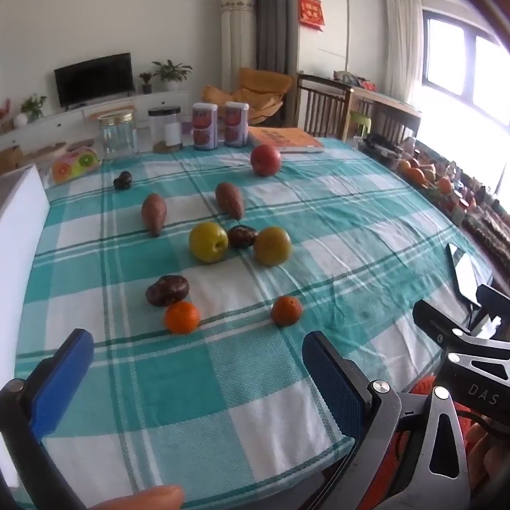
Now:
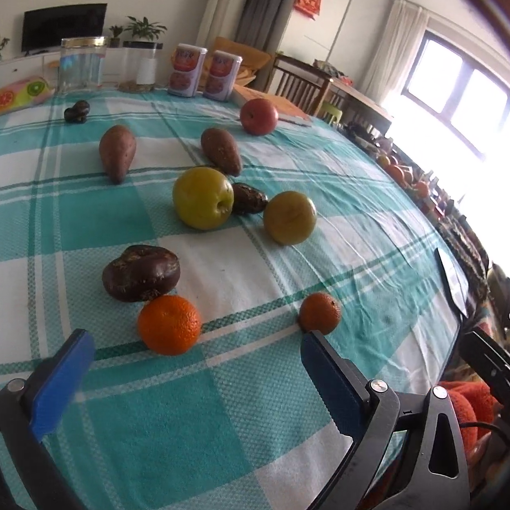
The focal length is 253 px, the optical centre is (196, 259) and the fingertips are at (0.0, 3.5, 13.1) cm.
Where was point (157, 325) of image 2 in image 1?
[173, 318]
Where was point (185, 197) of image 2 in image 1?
[196, 243]
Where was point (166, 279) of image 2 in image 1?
[178, 292]
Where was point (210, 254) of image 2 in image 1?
[214, 277]
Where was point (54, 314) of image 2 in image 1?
[119, 317]
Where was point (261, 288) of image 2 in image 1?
[247, 296]
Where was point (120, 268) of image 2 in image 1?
[154, 288]
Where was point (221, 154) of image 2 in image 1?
[227, 204]
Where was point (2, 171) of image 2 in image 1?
[76, 232]
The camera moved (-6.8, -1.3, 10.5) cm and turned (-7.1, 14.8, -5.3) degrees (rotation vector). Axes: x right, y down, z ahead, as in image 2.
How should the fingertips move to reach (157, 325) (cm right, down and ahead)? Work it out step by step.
Match in image 1: (173, 318)
Lens distortion: small
Corrected for the turn = (173, 318) rotated by (7.1, -14.8, 5.3) degrees = (101, 283)
Parallax in x = 101 - 157 = -56 px
Pixels from centre = 101 - 196 = -95 px
Depth = (focal length * move right - pixels from centre * move ahead) / parallax = (253 * (-6.8) - (-95) * 10.5) / (-56) = (-1720.4 - (-997.5)) / (-56) = -722.9 / (-56) = 12.9 cm
Right of the camera = (x - centre x) * depth / focal length = (157 - 196) * 12.9 / 253 = -2.0 cm
Down from the camera = (y - centre y) * depth / focal length = (325 - 259) * 12.9 / 253 = 3.4 cm
Offset = (right, down, depth) - fingertips = (-2.0, 3.4, 12.9) - (0.0, 3.5, 13.1) = (-2.0, -0.1, -0.2) cm
Between the fingers? maybe
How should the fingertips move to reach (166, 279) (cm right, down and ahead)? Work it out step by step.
Match in image 1: (178, 292)
Lens distortion: small
Corrected for the turn = (178, 292) rotated by (7.1, -14.8, 5.3) degrees = (108, 256)
Parallax in x = 108 - 166 = -58 px
Pixels from centre = 108 - 196 = -88 px
Depth = (focal length * move right - pixels from centre * move ahead) / parallax = (253 * (-6.8) - (-88) * 10.5) / (-58) = (-1720.4 - (-924)) / (-58) = -796.4 / (-58) = 13.7 cm
Right of the camera = (x - centre x) * depth / focal length = (166 - 196) * 13.7 / 253 = -1.6 cm
Down from the camera = (y - centre y) * depth / focal length = (279 - 259) * 13.7 / 253 = 1.1 cm
Offset = (right, down, depth) - fingertips = (-1.6, 1.1, 13.7) - (0.0, 3.5, 13.1) = (-1.6, -2.4, 0.6) cm
Between the fingers? no
